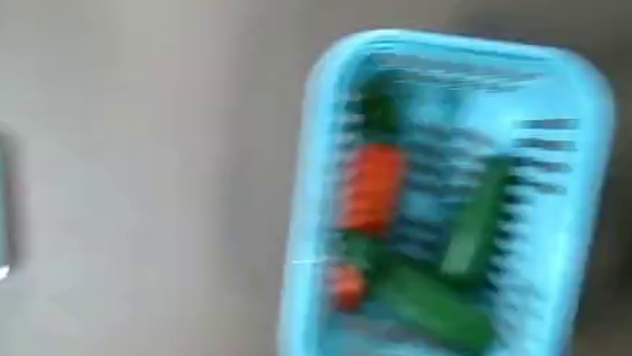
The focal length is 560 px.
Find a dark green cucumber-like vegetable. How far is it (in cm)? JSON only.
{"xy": [462, 265], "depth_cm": 51.0}
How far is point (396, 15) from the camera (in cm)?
52.3
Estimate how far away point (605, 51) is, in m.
0.515
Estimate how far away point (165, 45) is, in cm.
54.3
